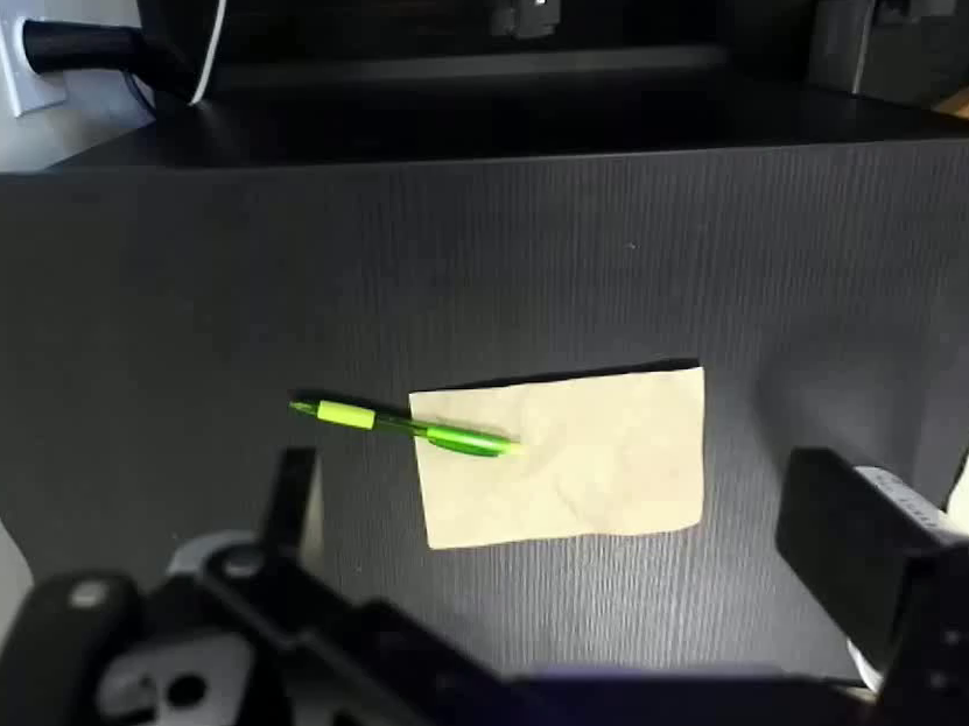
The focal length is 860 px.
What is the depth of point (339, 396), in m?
0.497
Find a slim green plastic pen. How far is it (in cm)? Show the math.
Location: (470, 442)
Endpoints: (289, 404), (513, 451)
Size in the image = √((513 − 289)² + (451 − 404)²) = 229 px
Physical size ≈ 13.3 cm
Distance from the camera = focal length × physical size ÷ size in the image = 860 × 13.3 ÷ 229 = 49.9 cm
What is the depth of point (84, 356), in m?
0.492
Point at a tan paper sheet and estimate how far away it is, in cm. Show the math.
Location: (599, 477)
Endpoints: (418, 473), (700, 447)
Size in the image = √((700 − 418)² + (473 − 447)²) = 283 px
Physical size ≈ 16.5 cm
Distance from the camera = focal length × physical size ÷ size in the image = 860 × 16.5 ÷ 283 = 50.1 cm
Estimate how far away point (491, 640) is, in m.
0.565
